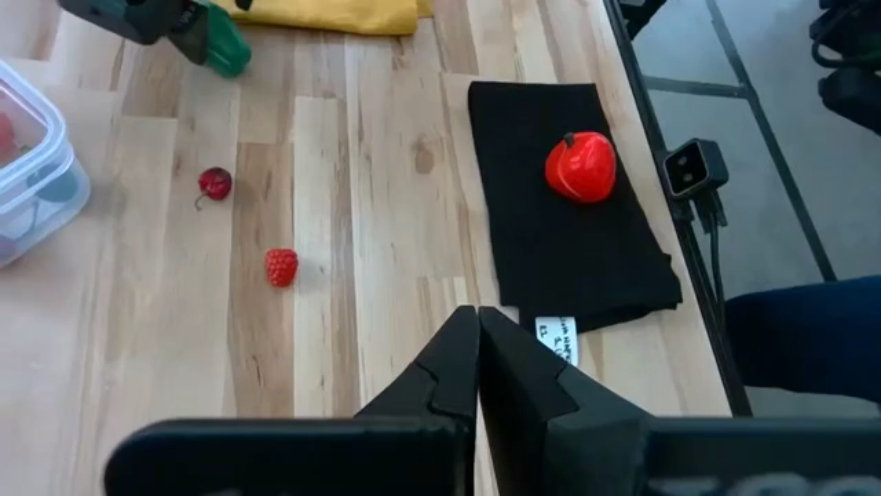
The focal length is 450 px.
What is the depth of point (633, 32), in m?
0.814
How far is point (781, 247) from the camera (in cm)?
174.2
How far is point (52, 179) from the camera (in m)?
0.251
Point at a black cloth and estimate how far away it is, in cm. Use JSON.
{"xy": [582, 262], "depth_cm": 37.9}
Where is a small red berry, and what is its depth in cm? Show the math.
Location: (280, 261)
Opposite edges: (281, 250), (281, 287)
Apparent size = 287 - 250 = 37 px
Physical size ≈ 2.6 cm
Depth = focal length × physical size / apparent size = 450 × 2.6 / 37 = 31.6 cm
